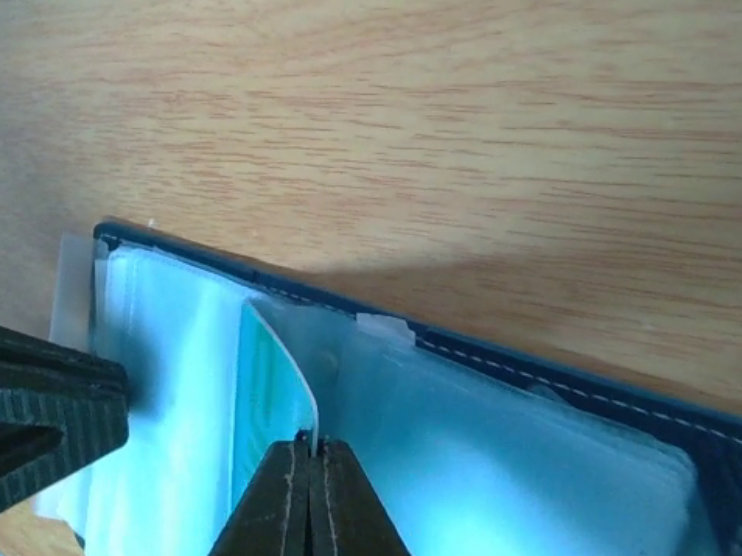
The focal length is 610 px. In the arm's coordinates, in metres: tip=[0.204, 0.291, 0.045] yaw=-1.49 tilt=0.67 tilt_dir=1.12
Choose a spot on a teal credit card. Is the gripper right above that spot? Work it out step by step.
Teal credit card: pixel (276, 405)
Going straight down, the gripper lands at: (400, 411)
Error right in the image: about -0.026 m
Error up in the image: about -0.003 m
Image right, in the arm's axes = (cos(yaw), sin(yaw)) = (cos(-1.49), sin(-1.49)) = (0.081, -0.997)
Image up, in the arm's axes = (-sin(yaw), cos(yaw)) = (0.997, 0.081)
Move = error right * image right + error up * image up = -0.026 * (0.081, -0.997) + (-0.003) * (0.997, 0.081) = (-0.005, 0.026) m
Goal = tip + move = (0.204, 0.291) + (-0.005, 0.026) = (0.199, 0.317) m
Length of the move = sqrt((-0.005)^2 + 0.026^2) = 0.026 m
Lined up (within 0.02 m)? 0.026 >= 0.02, so no
